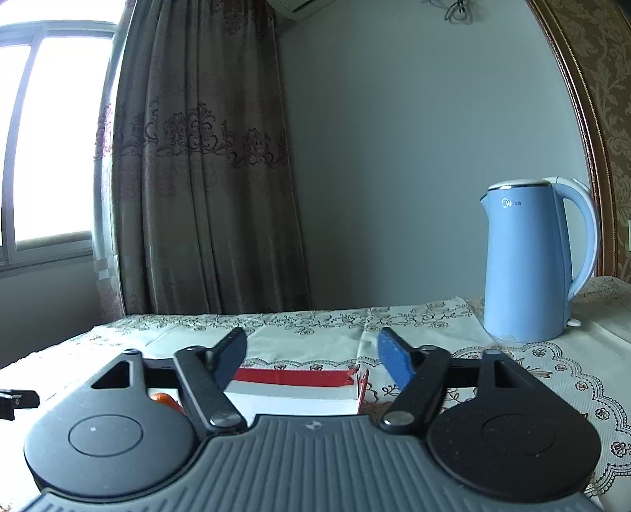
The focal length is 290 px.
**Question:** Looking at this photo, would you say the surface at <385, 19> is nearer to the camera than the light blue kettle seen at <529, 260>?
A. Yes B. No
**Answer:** B. No

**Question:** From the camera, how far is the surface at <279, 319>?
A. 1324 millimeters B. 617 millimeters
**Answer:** B. 617 millimeters

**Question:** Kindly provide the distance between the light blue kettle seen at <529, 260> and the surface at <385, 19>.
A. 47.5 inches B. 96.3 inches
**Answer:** A. 47.5 inches

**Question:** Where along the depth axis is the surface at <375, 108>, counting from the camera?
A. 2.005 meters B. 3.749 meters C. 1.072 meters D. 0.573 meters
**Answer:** C. 1.072 meters

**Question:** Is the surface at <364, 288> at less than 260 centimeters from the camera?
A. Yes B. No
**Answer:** A. Yes

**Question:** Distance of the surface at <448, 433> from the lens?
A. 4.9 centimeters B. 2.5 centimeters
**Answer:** A. 4.9 centimeters

